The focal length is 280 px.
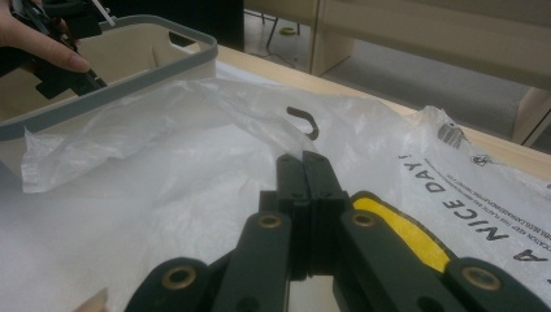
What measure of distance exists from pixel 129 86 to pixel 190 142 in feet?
0.307

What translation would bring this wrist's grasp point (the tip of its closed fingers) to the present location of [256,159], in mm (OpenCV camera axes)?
(-30, -3, 216)

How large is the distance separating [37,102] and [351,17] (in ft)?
4.991

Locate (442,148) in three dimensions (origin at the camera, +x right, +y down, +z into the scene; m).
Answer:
(0.171, -0.008, 0.287)

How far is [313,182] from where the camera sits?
8.5 cm

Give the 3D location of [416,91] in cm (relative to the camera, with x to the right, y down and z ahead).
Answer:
(91.8, -42.0, 182.7)

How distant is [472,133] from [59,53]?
0.527 meters

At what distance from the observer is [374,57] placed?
2.178 metres

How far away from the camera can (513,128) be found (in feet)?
5.102

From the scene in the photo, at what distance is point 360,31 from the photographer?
5.060 ft

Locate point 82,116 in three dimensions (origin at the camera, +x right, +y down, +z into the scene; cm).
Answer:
(-18.3, -3.8, 26.7)

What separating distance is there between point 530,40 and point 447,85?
30.07 inches

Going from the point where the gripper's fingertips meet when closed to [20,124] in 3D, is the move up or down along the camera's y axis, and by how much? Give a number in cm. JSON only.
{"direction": "up", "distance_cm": 3.3}

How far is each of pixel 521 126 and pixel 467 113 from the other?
27.9cm

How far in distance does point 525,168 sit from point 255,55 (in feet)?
6.605

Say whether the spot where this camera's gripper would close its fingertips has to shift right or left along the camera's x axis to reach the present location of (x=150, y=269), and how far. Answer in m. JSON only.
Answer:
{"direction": "left", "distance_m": 0.113}

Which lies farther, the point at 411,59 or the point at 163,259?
the point at 411,59

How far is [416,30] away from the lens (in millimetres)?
1376

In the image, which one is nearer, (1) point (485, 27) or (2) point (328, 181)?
(2) point (328, 181)

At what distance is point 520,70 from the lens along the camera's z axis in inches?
48.20

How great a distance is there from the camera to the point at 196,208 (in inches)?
10.95

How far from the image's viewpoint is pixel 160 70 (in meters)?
0.309

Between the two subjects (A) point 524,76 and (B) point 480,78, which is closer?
(A) point 524,76

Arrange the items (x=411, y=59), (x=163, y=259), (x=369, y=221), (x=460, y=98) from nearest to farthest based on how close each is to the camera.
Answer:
(x=369, y=221)
(x=163, y=259)
(x=460, y=98)
(x=411, y=59)

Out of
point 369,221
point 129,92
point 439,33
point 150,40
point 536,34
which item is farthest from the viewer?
point 439,33

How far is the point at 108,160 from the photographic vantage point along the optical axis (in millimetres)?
324

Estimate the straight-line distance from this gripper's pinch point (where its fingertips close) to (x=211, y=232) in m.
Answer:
0.173
